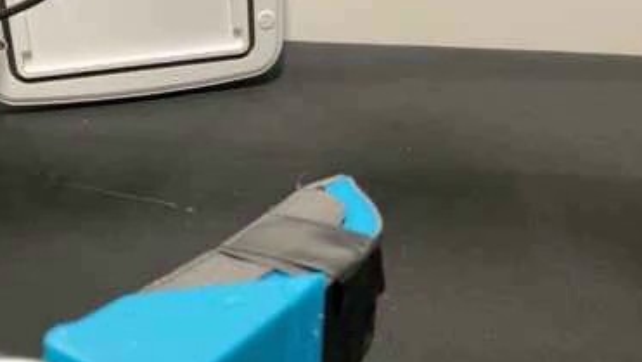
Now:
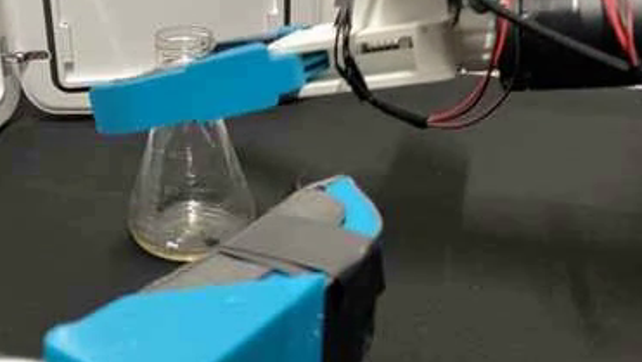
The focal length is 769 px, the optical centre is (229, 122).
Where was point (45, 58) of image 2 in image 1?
[2, 48]
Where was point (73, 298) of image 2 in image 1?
[37, 296]
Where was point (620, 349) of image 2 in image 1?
[598, 316]
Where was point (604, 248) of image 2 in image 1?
[577, 215]
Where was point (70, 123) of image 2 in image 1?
[33, 115]
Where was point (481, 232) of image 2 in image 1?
[454, 206]
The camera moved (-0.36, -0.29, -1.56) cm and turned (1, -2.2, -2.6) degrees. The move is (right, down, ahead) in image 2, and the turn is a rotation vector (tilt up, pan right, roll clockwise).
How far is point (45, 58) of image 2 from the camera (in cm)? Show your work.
Same point in image 1: (2, 48)
Lens distortion: small
With the camera's turn undone = (2, 48) rotated by (-1, 2.2, 2.6) degrees = (37, 53)
Parallax in x = 37 - 45 = -8 px, too small to triangulate
Depth by eye ≈ 69.8 cm
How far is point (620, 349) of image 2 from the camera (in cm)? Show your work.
Same point in image 1: (598, 316)
Lens distortion: too large to triangulate
Depth by eye ≈ 38.8 cm
